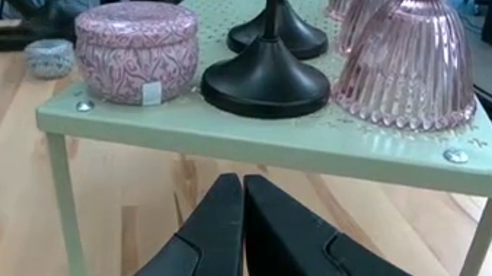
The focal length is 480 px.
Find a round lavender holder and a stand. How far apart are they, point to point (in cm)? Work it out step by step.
Round lavender holder: pixel (136, 35), depth ≈ 21.6 cm
Stand: pixel (261, 84), depth ≈ 22.9 cm
Difference across the image ≈ 6.2 cm
Depth difference = 22.9 − 21.6 = 1.3 cm
Straight-line distance = √(difference across the image² + depth difference²) = √(6.2² + 1.3²) = 6.3 cm
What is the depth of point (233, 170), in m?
0.437
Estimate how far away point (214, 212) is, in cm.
8.5
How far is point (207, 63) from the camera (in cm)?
29.1
